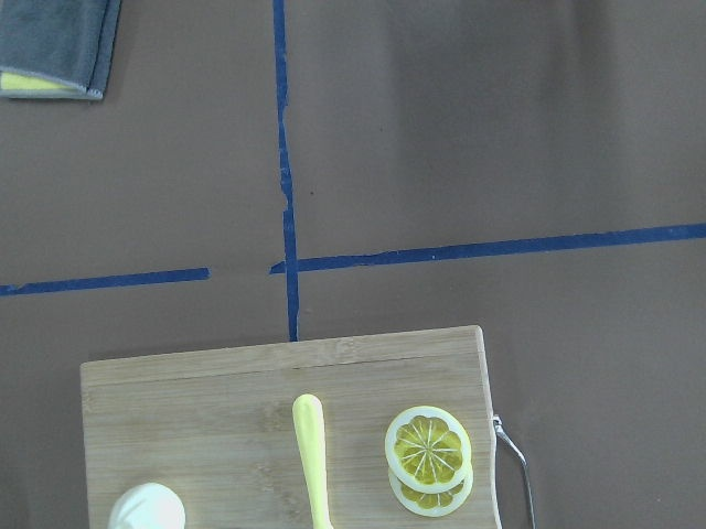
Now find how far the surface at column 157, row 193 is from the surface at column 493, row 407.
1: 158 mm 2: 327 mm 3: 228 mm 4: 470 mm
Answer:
2: 327 mm
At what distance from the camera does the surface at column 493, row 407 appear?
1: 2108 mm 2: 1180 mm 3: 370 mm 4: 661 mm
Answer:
3: 370 mm
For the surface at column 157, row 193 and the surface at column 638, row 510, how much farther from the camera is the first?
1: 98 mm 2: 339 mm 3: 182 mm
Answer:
1: 98 mm
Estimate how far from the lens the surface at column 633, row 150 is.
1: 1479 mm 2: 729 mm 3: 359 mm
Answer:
3: 359 mm
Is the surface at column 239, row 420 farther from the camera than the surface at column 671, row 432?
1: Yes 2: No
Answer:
1: Yes
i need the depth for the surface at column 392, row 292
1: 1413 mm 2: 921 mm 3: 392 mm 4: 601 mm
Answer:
3: 392 mm
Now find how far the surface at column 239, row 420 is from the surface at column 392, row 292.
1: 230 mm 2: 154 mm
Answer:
2: 154 mm
